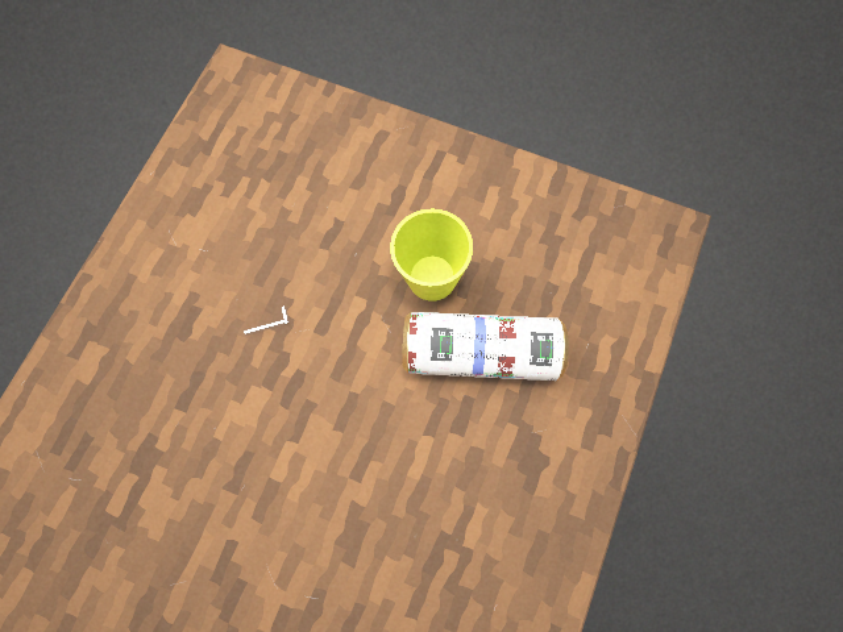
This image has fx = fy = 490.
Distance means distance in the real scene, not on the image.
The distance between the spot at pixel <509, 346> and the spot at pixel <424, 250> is 124 mm.
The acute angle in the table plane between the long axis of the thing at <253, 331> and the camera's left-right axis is 16 deg.
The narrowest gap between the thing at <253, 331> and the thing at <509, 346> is 110 mm.
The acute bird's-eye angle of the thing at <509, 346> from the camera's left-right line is 3 deg.
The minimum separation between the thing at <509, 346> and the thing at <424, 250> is 15 mm.
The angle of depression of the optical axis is 76 deg.
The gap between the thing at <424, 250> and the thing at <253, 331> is 115 mm.
